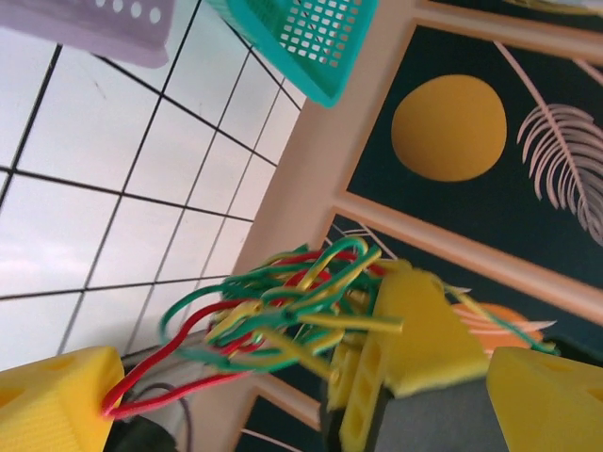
How long is a straight line from the fingertips to the teal basket at (x=311, y=38)? A rough figure will do.
about 44 cm
Measure how far the lilac perforated basket at (x=141, y=33) is from the gripper's fingertips. A rough figure will do.
about 23 cm
